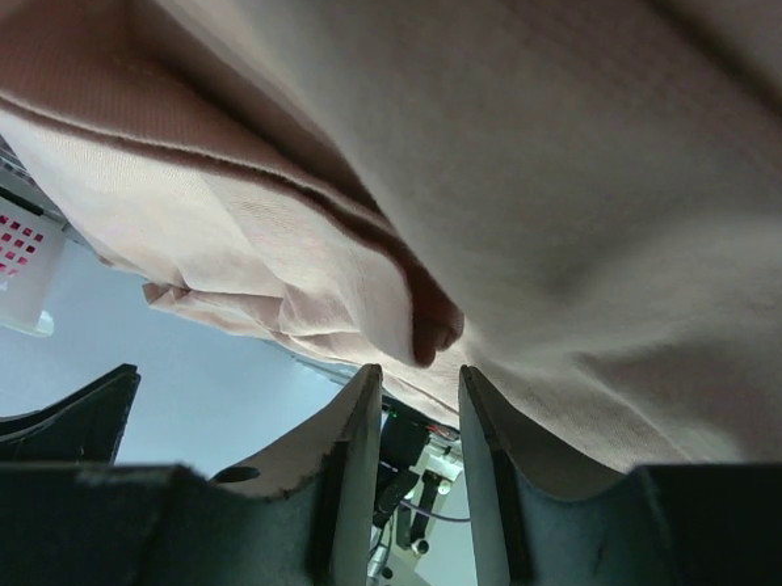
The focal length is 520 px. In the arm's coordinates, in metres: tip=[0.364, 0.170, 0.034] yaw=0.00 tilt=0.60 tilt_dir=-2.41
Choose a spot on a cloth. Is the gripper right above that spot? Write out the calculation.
Cloth: at (596, 167)
Going straight down, the gripper lands at: (423, 361)
Error right in the image ≈ 0.017 m
Error up in the image ≈ 0.101 m
Image right, in the arm's axes = (cos(yaw), sin(yaw)) = (cos(0.00), sin(0.00)) = (1.000, 0.000)
Image up, in the arm's axes = (-sin(yaw), cos(yaw)) = (0.000, 1.000)
Move = error right · image right + error up · image up = 0.017 · (1.000, 0.000) + 0.101 · (0.000, 1.000) = (0.017, 0.101) m
New position = tip + move = (0.364, 0.170) + (0.017, 0.101) = (0.381, 0.271) m
Length of the move = √(0.017² + 0.101²) = 0.102 m
Lined up (within 0.02 m)? 0.102 ≥ 0.02, so no
